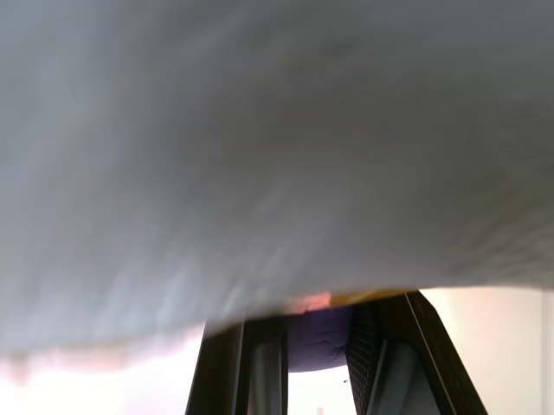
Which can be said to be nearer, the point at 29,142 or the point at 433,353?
the point at 433,353

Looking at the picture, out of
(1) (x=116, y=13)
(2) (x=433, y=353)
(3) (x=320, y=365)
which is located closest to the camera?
(2) (x=433, y=353)

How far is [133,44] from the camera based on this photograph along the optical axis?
0.366 ft

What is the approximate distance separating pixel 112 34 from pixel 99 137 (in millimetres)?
34

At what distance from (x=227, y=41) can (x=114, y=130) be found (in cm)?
4.9

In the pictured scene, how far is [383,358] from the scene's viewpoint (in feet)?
0.219

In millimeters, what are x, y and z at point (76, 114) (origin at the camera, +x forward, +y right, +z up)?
(116, -69, 33)

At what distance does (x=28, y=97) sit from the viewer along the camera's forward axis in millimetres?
115

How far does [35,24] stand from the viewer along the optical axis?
0.109 metres

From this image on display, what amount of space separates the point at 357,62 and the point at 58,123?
103mm

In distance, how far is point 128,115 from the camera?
117 mm

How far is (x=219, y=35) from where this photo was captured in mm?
112

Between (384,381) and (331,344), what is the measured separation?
0.052 ft

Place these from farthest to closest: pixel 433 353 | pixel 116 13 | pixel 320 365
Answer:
pixel 116 13 > pixel 320 365 > pixel 433 353

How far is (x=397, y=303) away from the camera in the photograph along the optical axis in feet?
0.218

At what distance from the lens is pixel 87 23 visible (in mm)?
110

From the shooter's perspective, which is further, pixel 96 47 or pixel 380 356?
pixel 96 47

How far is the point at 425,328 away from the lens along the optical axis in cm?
6.2

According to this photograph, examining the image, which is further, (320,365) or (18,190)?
(18,190)

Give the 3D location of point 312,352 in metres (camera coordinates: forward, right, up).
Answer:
(0.080, 0.009, -0.034)

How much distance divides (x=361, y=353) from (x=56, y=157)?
0.389 feet

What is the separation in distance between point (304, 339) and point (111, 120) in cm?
9.6

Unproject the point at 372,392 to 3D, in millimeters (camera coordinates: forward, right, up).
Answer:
(70, 20, -38)
